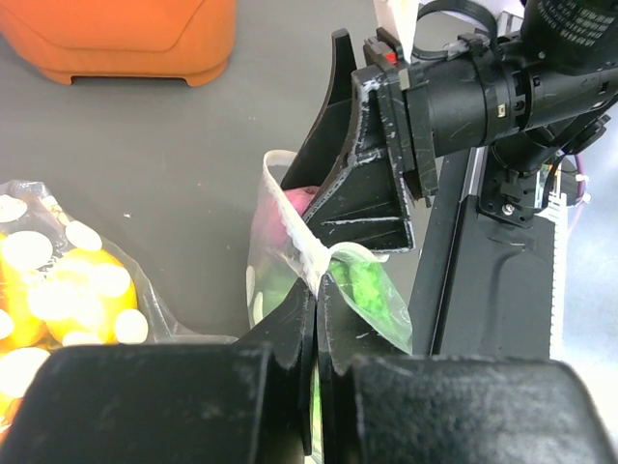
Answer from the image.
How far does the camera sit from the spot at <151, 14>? Looks like 13.8 inches.
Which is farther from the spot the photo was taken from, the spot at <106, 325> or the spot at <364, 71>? The spot at <106, 325> is further away.
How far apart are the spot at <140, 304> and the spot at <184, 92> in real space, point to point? 10.4 inches
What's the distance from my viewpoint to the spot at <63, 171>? Its depth is about 15.2 inches.
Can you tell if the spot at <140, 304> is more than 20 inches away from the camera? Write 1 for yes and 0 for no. 0
